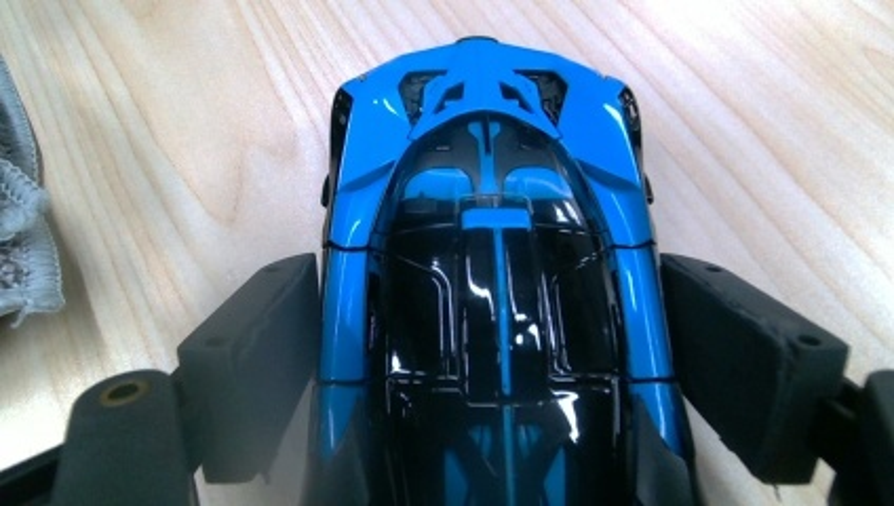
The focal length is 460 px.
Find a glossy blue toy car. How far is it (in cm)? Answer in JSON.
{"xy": [500, 401], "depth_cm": 7.0}
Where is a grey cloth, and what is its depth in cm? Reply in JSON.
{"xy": [28, 258], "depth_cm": 9.3}
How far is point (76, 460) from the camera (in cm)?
4.7
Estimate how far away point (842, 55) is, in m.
0.14
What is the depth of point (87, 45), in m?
0.14
